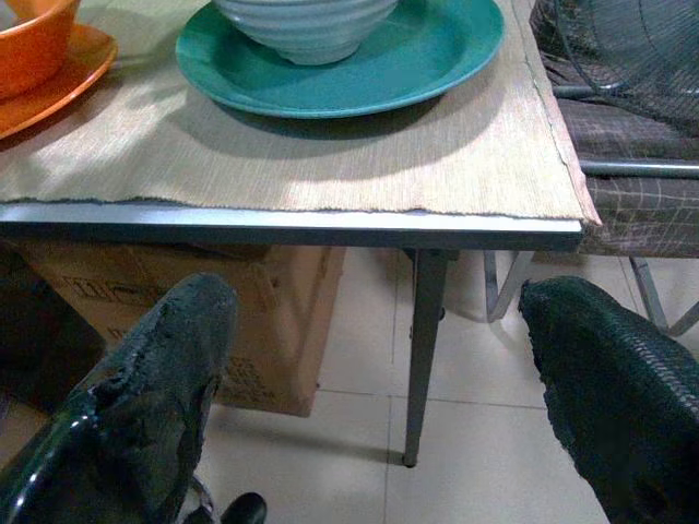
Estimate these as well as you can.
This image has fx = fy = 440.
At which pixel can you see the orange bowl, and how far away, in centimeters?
(33, 33), 29 cm

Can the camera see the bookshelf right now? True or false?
False

